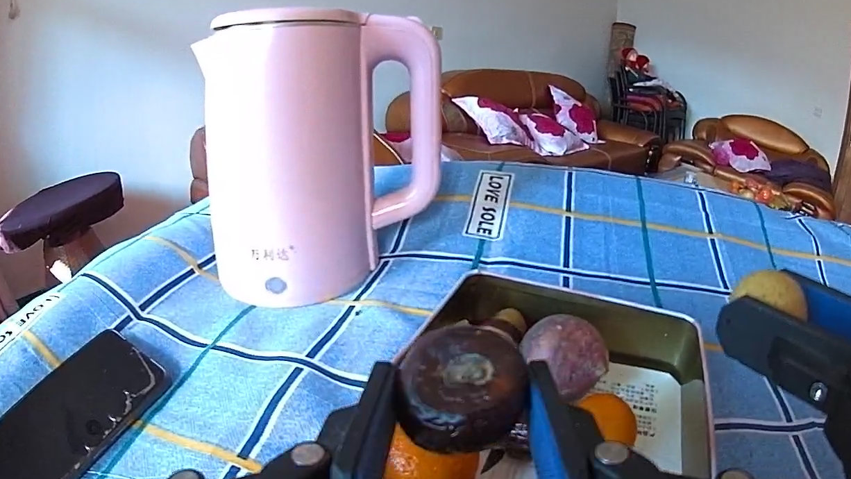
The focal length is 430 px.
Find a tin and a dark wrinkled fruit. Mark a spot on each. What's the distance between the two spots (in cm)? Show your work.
Tin: pixel (698, 368), depth: about 19.8 cm
Dark wrinkled fruit: pixel (464, 396), depth: about 10.3 cm
Difference across the image: about 13.0 cm
Depth difference = 19.8 - 10.3 = 9.5 cm
Straight-line distance = sqrt(difference across the image^2 + depth difference^2) = sqrt(13.0^2 + 9.5^2) = 16.1 cm
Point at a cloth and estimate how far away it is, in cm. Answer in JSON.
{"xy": [611, 235], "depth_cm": 38.3}
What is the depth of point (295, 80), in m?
0.24
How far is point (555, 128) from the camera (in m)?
2.59
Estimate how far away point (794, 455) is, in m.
0.18
